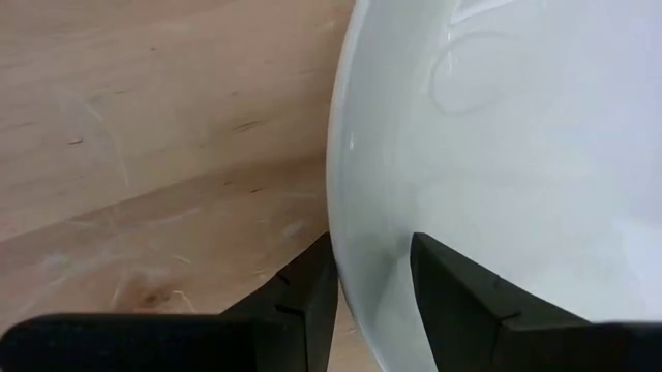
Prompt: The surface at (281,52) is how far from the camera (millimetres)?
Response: Maybe 103 millimetres.

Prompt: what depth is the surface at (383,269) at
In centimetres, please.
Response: Approximately 11.0 centimetres.

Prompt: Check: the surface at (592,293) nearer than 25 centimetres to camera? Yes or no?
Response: yes

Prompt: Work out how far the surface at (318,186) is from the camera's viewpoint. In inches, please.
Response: 4.4 inches, roughly.

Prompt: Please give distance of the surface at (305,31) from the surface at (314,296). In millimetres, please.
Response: I get 80 millimetres.

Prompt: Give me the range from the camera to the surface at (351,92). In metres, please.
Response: 0.099 metres or so.

